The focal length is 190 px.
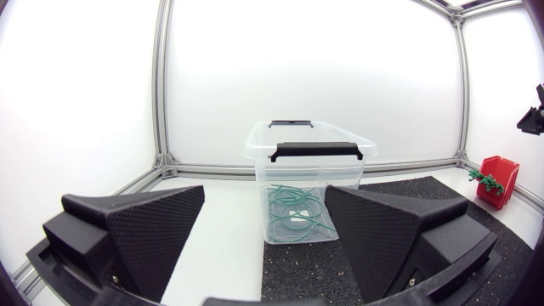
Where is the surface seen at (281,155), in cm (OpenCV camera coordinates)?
(2.1, 1.9, 22.6)

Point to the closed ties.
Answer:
(293, 216)

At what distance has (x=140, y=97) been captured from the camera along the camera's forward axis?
502 millimetres

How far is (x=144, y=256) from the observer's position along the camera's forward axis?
0.04 metres

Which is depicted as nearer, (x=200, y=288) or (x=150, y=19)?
(x=200, y=288)

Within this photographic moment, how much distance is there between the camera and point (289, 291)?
19.1 centimetres

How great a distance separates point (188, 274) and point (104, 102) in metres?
0.42

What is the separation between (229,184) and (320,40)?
21.40 inches

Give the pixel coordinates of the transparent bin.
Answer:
(310, 148)

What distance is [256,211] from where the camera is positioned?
41.6 centimetres

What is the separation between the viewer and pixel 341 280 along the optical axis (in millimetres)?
200

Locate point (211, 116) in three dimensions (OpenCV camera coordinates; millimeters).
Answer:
(-174, -72, 616)

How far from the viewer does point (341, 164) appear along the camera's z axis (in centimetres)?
23.9

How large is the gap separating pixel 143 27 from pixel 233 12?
30.6 centimetres

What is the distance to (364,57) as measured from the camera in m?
0.56

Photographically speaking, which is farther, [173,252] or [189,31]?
[189,31]

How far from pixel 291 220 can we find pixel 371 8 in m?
0.75

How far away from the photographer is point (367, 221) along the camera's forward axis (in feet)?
0.18
